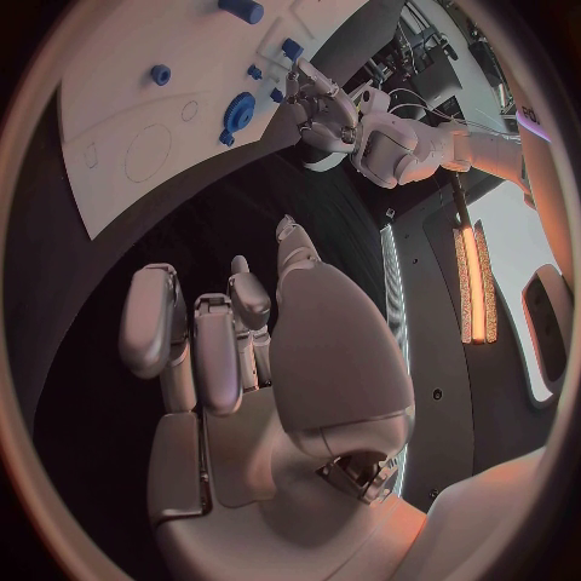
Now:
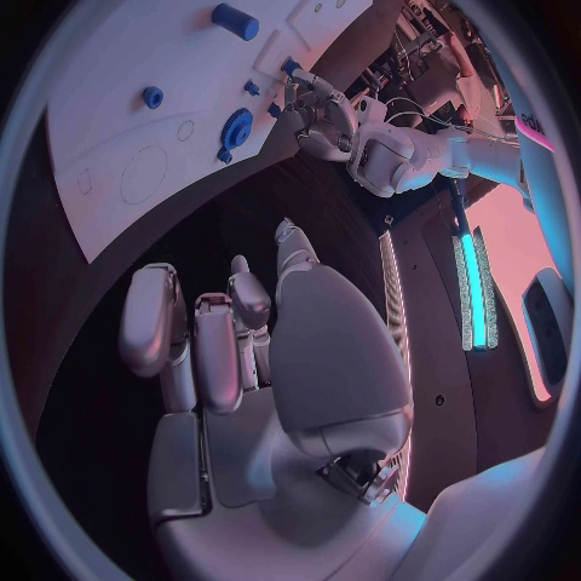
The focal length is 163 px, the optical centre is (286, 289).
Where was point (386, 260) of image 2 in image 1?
[387, 253]
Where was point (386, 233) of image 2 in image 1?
[388, 226]
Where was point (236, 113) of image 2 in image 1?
[239, 96]
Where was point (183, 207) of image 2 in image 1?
[185, 189]
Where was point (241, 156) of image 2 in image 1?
[243, 140]
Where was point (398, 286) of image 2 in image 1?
[399, 278]
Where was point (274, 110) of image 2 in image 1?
[276, 96]
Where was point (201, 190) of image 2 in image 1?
[203, 173]
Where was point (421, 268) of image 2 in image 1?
[422, 262]
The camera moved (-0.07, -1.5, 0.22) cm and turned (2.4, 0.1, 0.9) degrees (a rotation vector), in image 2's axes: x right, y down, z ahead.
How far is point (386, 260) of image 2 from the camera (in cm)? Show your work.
Same point in image 1: (387, 253)
Lens distortion: too large to triangulate
Estimated depth ≈ 203.1 cm
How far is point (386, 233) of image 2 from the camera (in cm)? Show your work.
Same point in image 1: (388, 226)
Lens distortion: too large to triangulate
Estimated depth ≈ 238.1 cm
